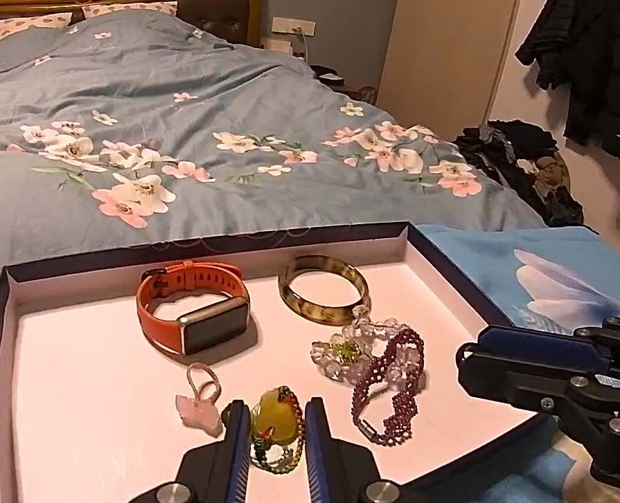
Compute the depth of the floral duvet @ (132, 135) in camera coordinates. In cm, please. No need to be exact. 77 cm
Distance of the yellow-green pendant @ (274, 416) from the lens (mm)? 116 mm
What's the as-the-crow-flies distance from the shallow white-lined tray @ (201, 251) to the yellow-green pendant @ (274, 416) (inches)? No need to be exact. 7 in
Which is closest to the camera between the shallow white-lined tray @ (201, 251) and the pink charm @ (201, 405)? the pink charm
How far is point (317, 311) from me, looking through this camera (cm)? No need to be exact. 26 cm
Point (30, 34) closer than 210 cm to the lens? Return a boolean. true
